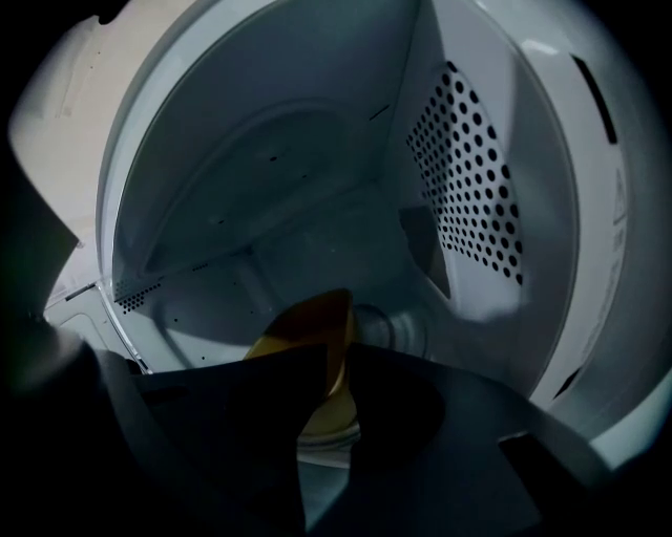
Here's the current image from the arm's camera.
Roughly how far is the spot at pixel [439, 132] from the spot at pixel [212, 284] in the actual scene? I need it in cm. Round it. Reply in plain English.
31 centimetres
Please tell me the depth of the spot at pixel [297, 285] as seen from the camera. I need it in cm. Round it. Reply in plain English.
Roughly 31 centimetres from the viewpoint.
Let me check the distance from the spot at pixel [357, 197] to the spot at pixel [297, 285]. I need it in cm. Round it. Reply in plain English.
Straight line: 20 centimetres.
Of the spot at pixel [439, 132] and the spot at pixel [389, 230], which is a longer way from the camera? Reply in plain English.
The spot at pixel [389, 230] sits farther back.
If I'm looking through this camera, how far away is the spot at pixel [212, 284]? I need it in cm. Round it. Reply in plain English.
Looks like 22 centimetres.
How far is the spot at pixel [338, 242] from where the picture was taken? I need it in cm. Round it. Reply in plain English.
Looks like 27 centimetres.
